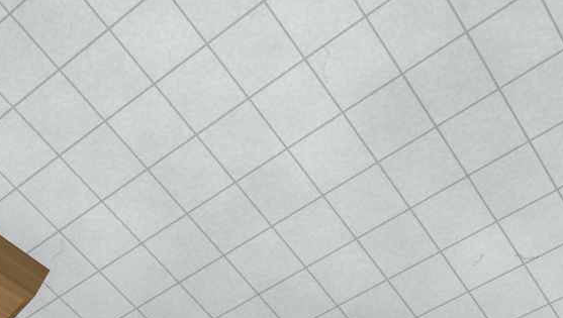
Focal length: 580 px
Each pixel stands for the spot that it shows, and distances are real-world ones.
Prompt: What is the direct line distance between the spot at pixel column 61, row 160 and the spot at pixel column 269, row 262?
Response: It's about 2.1 in.

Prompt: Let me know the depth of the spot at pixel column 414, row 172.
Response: It's 5.0 in away.

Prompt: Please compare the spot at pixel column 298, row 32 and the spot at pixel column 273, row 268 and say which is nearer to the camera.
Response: That would be the spot at pixel column 298, row 32.

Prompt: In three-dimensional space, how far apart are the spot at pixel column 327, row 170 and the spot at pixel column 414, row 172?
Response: roughly 0.7 in

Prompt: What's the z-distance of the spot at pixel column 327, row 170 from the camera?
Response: 5.0 in or so.

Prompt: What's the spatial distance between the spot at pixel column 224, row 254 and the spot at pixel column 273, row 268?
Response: I'd say 0.5 in.

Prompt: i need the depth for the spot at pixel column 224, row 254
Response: Close to 5.3 in.

